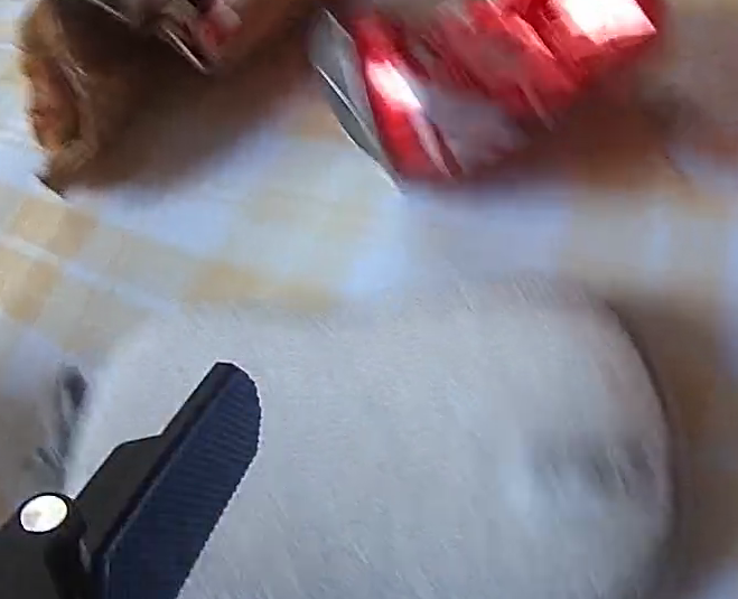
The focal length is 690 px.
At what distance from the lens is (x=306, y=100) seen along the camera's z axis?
253 mm

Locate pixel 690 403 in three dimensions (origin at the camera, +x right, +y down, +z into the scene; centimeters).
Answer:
(7.9, 2.8, 15.9)

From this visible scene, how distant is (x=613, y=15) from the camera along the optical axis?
0.571 feet

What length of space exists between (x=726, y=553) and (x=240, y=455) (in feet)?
0.359

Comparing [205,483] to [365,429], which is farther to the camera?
[365,429]

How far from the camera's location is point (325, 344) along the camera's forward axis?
0.569 feet

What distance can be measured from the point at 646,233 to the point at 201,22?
17.1cm

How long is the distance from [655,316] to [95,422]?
15.8 cm

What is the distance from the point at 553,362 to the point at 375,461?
0.153ft

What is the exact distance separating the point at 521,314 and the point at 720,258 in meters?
0.064

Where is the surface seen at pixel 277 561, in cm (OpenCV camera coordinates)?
(-2.5, 6.4, 15.9)

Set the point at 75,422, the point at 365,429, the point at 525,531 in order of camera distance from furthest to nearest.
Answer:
the point at 75,422 → the point at 365,429 → the point at 525,531

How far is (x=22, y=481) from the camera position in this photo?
0.193 meters

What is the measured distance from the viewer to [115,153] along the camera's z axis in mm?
263

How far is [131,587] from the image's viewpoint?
0.079 m

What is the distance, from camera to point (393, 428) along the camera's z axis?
0.156 m

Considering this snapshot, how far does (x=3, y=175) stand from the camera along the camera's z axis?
276 mm

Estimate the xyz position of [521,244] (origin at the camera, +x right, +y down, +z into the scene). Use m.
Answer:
(0.044, -0.016, 0.197)

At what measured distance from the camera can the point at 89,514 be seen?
8.2 centimetres

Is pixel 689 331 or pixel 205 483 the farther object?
pixel 689 331

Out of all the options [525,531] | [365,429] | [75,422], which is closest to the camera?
[525,531]

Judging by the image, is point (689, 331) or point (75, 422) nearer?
point (689, 331)

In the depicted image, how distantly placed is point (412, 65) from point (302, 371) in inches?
3.26
